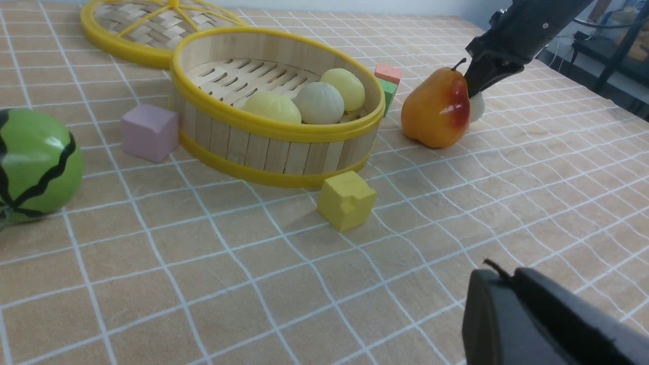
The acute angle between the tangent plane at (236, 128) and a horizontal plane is 84 deg.
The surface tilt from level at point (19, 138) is 28 deg.
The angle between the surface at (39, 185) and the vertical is 9 deg.
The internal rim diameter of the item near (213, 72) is 21.8 cm.
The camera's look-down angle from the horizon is 34 deg.
